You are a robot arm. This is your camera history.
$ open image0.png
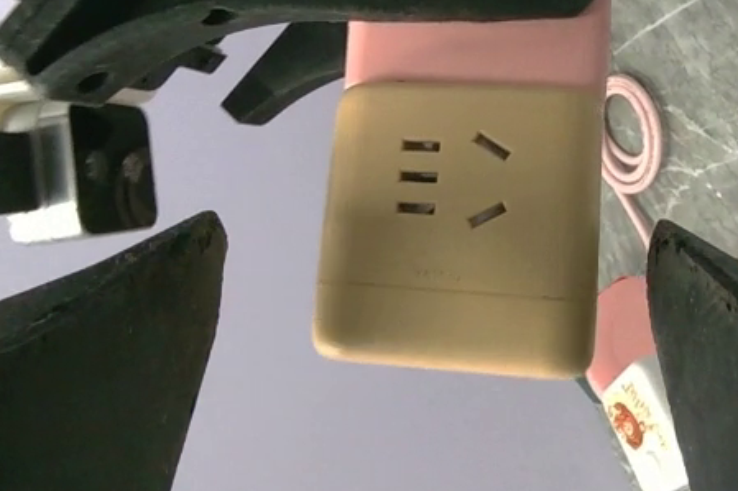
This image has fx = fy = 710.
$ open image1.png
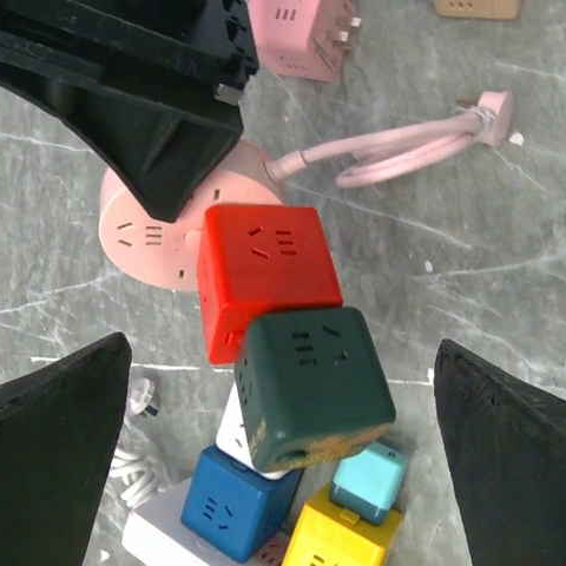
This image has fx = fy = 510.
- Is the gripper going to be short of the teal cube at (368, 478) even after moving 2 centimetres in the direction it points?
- yes
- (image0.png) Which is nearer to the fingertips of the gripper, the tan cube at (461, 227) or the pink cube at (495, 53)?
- the tan cube
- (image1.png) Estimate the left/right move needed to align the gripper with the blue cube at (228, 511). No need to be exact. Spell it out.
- left five centimetres
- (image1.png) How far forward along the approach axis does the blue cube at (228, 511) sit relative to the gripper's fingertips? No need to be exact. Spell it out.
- two centimetres
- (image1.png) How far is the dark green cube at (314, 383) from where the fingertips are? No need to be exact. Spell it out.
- six centimetres
